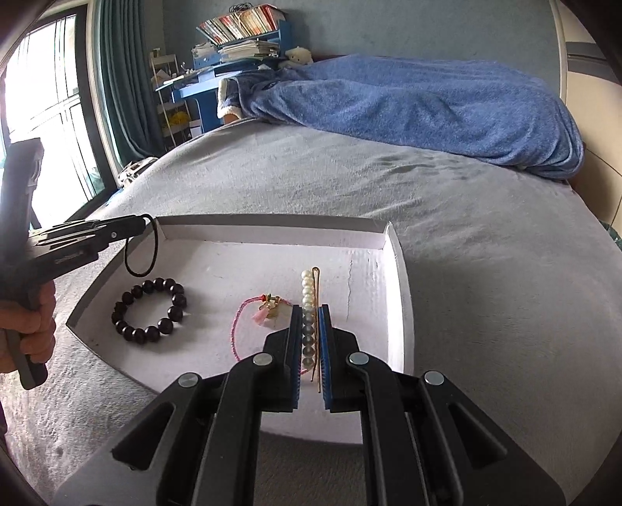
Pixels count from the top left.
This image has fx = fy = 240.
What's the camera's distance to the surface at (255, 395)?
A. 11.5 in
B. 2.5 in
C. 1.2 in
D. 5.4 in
B

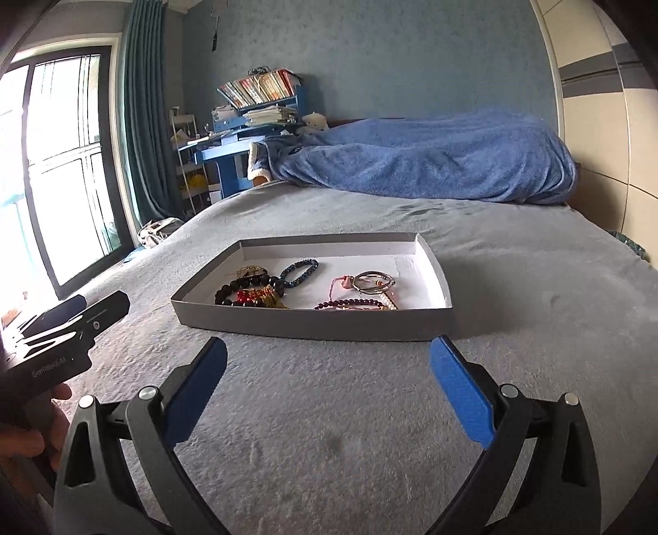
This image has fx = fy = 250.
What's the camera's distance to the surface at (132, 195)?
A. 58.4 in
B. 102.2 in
A

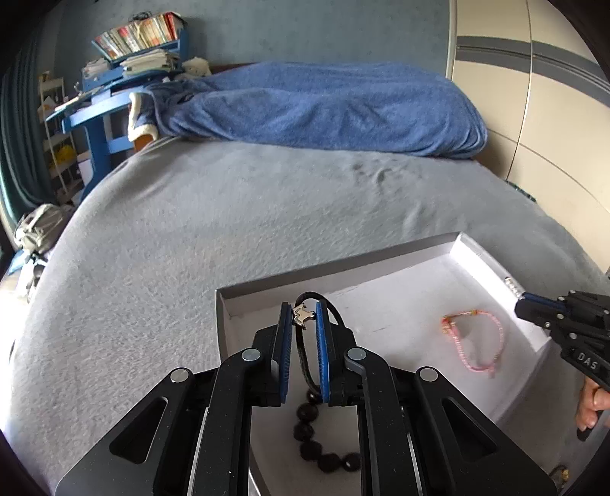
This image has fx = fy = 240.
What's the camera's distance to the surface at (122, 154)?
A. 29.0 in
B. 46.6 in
B

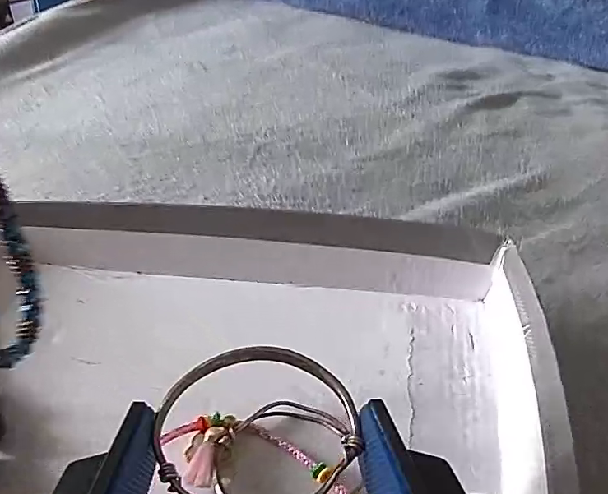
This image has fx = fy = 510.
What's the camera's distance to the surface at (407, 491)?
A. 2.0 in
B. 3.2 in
B

